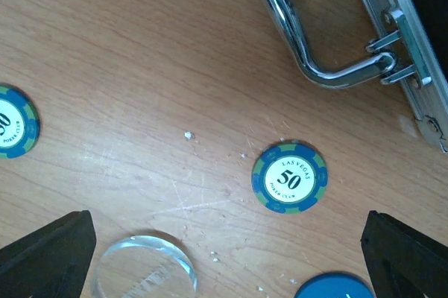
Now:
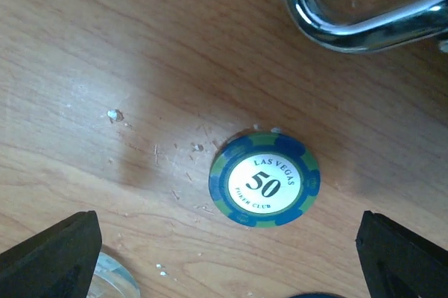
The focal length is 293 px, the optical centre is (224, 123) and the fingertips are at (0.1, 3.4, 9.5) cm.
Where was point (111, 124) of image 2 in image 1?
[186, 141]
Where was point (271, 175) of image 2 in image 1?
[294, 172]
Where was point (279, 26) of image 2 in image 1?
[293, 76]
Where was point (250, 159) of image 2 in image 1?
[279, 161]
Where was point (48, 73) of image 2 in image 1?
[149, 110]
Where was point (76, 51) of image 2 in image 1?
[168, 95]
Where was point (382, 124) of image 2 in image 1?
[363, 134]
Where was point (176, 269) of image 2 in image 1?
[225, 255]
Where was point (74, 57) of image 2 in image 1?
[167, 99]
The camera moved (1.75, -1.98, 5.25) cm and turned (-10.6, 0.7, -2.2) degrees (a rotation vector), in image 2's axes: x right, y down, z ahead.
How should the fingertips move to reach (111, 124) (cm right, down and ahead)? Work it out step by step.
Match in image 1: (186, 141)
Lens distortion: small
Without the rotation = (186, 141) rotated by (10.6, -0.7, 2.2) degrees = (182, 85)
Parallax in x = 182 - 111 = 71 px
Pixels from centre = 182 - 224 = -42 px
Depth = (focal length * move right - pixels from centre * move ahead) / parallax = (293 * 1.75 - (-42) * 5.25) / 71 = (512.75 - (-220.5)) / 71 = 733.25 / 71 = 10.3 cm
Right of the camera = (x - centre x) * depth / focal length = (111 - 224) * 10.3 / 293 = -4.0 cm
Down from the camera = (y - centre y) * depth / focal length = (124 - 123) * 10.3 / 293 = 0.0 cm
Offset = (right, down, depth) - fingertips = (-4.0, 0.0, 10.3) - (0.1, 3.4, 9.5) = (-4.1, -3.4, 0.8) cm
Is that point where the fingertips would close? no
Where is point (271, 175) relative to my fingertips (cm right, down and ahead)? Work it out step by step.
Match in image 1: (294, 172)
Lens distortion: small
Without the rotation = (294, 172) rotated by (10.6, -0.7, 2.2) degrees = (288, 120)
Parallax in y = 120 - 175 = -55 px
Pixels from centre = 120 - 123 = -3 px
Depth = (focal length * move down - pixels from centre * move ahead) / parallax = (293 * (-1.98) - (-3) * 5.25) / (-55) = (-580.14 - (-15.75)) / (-55) = -564.39 / (-55) = 10.3 cm
Right of the camera = (x - centre x) * depth / focal length = (271 - 224) * 10.3 / 293 = 1.7 cm
Down from the camera = (y - centre y) * depth / focal length = (175 - 123) * 10.3 / 293 = 1.8 cm
Offset = (right, down, depth) - fingertips = (1.7, 1.8, 10.3) - (0.1, 3.4, 9.5) = (1.6, -1.6, 0.8) cm
Is that point where the fingertips would close? maybe
